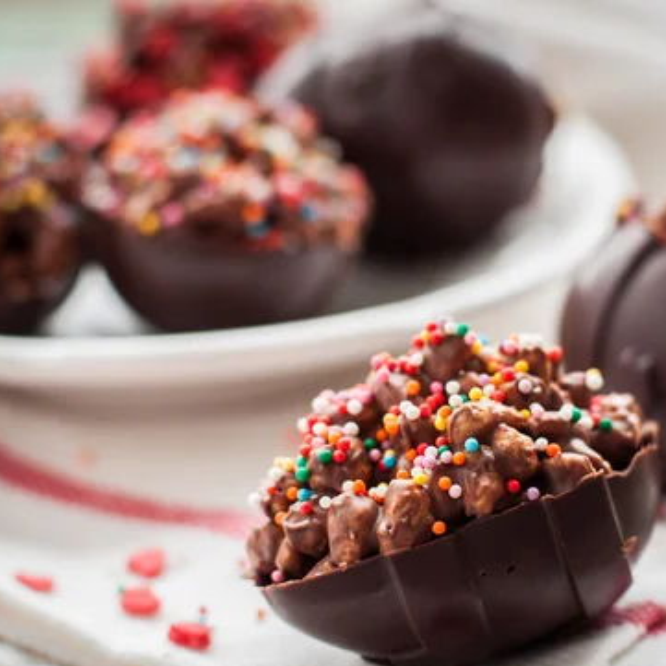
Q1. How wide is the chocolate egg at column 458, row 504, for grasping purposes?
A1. roughly 2.0 inches

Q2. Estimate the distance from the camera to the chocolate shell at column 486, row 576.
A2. It's about 13.3 inches away.

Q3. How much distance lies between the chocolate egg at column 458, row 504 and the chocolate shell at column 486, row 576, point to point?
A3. Around 0.5 inches, point to point.

